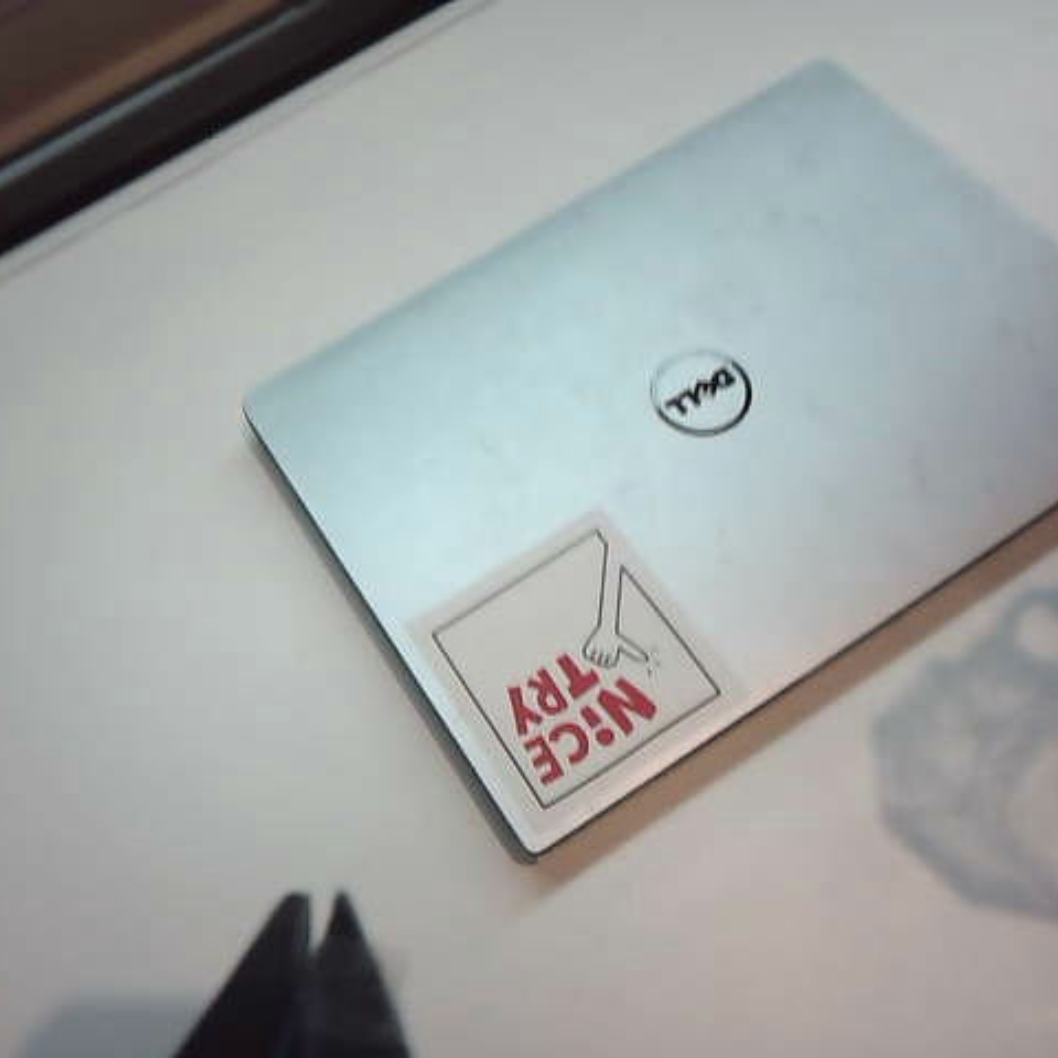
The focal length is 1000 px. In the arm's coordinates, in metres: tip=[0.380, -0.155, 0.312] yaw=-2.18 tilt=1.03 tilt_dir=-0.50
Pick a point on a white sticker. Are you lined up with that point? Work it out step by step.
White sticker: pixel (578, 686)
Where the gripper would land, going straight down: (521, 1055)
Offset right in the image ≈ 0.026 m
Offset up in the image ≈ 0.118 m
Image right, in the arm's axes = (cos(yaw), sin(yaw)) = (cos(-2.18), sin(-2.18)) = (-0.572, -0.820)
Image up, in the arm's axes = (-sin(yaw), cos(yaw)) = (0.820, -0.572)
Move = offset right * image right + offset up * image up = 0.026 * (-0.572, -0.820) + 0.118 * (0.820, -0.572) = (0.082, -0.089) m
Goal = tip + move = (0.380, -0.155) + (0.082, -0.089) = (0.462, -0.244) m
Distance to move = sqrt(0.082^2 + (-0.089)^2) = 0.121 m
Lined up (within 0.02 m)? 0.121 >= 0.02, so no
